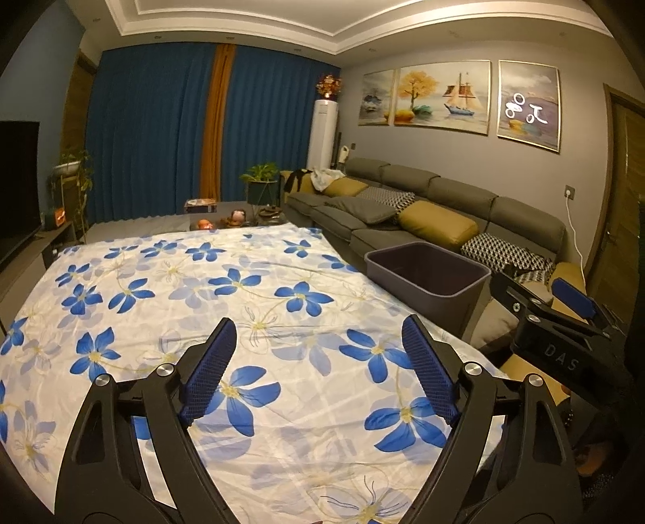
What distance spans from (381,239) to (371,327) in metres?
1.335

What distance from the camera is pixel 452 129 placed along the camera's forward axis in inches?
72.48

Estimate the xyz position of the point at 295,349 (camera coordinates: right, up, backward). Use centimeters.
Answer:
(-3.2, -12.2, -30.7)

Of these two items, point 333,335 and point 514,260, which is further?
point 514,260

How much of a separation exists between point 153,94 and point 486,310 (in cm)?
367.9

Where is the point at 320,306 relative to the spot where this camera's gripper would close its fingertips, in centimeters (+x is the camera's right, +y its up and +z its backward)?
(0.2, -4.9, -27.9)

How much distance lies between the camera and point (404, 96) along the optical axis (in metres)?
2.229

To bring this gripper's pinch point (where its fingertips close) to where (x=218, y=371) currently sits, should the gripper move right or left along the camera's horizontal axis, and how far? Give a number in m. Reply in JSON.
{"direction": "left", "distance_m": 0.043}

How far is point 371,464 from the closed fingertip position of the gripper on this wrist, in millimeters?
172

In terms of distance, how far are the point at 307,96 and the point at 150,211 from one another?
2698 mm

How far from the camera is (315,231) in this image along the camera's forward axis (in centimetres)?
75.3

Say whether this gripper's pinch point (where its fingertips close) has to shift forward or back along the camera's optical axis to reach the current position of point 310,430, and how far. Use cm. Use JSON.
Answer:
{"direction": "forward", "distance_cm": 7.0}

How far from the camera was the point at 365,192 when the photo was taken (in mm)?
2390

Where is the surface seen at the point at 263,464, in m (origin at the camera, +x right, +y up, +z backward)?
(-0.050, -0.185, -0.156)

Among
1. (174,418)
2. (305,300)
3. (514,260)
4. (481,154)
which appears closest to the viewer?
(174,418)

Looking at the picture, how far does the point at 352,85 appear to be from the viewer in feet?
9.572

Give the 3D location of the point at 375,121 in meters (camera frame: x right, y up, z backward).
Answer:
(0.699, 1.696, -2.703)

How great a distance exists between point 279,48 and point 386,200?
2642mm

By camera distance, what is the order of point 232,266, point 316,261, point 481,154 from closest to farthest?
point 232,266 < point 316,261 < point 481,154

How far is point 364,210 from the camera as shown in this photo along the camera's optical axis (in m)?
2.013

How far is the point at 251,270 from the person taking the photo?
0.492 meters

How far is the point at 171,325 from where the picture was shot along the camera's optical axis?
0.989 feet

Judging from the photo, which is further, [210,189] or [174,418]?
[210,189]

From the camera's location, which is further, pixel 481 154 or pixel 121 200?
pixel 121 200

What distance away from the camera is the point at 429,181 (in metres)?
1.992

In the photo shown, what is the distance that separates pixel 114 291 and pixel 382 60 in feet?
11.494

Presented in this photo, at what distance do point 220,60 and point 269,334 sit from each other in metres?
3.508
